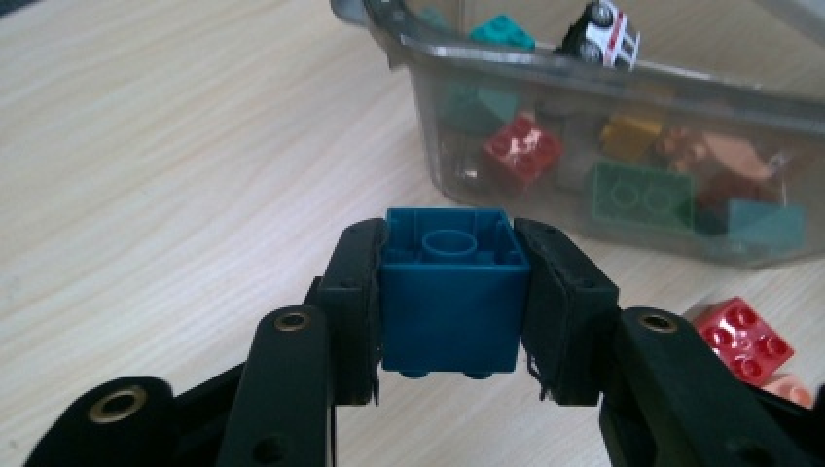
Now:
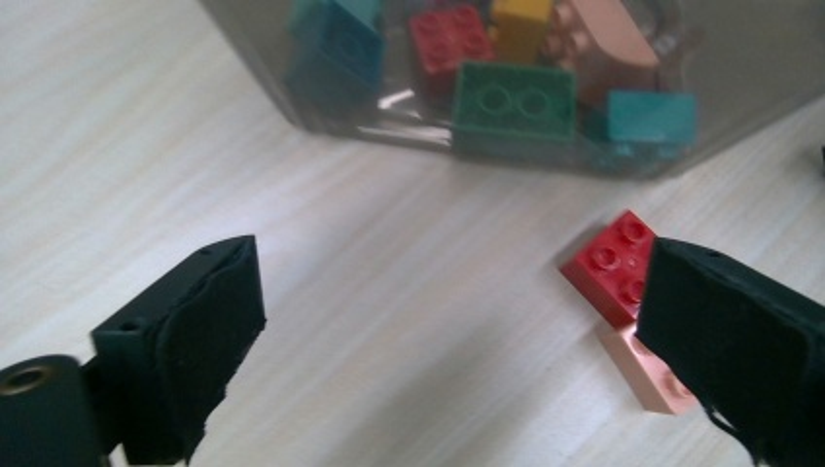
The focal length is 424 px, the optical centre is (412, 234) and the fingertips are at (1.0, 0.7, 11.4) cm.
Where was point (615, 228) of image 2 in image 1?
[729, 312]
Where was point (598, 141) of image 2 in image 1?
[707, 235]
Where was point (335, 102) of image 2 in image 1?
[481, 182]
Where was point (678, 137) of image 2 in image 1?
[788, 243]
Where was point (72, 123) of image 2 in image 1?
[263, 177]
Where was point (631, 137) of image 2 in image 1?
[746, 238]
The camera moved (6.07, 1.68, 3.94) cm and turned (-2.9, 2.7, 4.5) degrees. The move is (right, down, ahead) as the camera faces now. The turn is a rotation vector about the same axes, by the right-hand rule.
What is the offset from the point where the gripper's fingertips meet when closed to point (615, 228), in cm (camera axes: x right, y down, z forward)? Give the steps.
Match in image 1: (729, 312)
Lens distortion: small
Corrected for the turn = (729, 312) rotated by (2.9, -2.7, -4.5) degrees = (701, 265)
Disparity in x = 701 - 615 = 86 px
Pixels from centre = 701 - 412 = 289 px
Depth = (focal length * move right - pixels from centre * move ahead) / disparity = (424 * 6.07 - 289 * 3.94) / 86 = (2573.68 - 1138.66) / 86 = 1435.02 / 86 = 16.7 cm
Right of the camera = (x - centre x) * depth / focal length = (615 - 412) * 16.7 / 424 = 8.0 cm
Down from the camera = (y - centre y) * depth / focal length = (228 - 234) * 16.7 / 424 = -0.2 cm
From the fingertips = (right, down, depth) - fingertips = (8.0, -0.2, 16.7) - (1.0, 0.7, 11.4) = (7.0, -0.9, 5.3) cm
Is that point where the fingertips would close? no
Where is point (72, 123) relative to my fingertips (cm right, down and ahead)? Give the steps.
Match in image 1: (263, 177)
Lens distortion: small
Corrected for the turn = (263, 177) rotated by (2.9, -2.7, -4.5) degrees = (234, 167)
Disparity in x = 234 - 72 = 162 px
Pixels from centre = 234 - 412 = -178 px
Depth = (focal length * move right - pixels from centre * move ahead) / disparity = (424 * 6.07 - (-178) * 3.94) / 162 = (2573.68 - (-701.32)) / 162 = 3275 / 162 = 20.2 cm
Right of the camera ≈ -16.4 cm
Down from the camera ≈ -5.3 cm
From the fingertips = (right, down, depth) - fingertips = (-16.4, -5.3, 20.2) - (1.0, 0.7, 11.4) = (-17.4, -6.0, 8.8) cm
Is that point where the fingertips would close? no
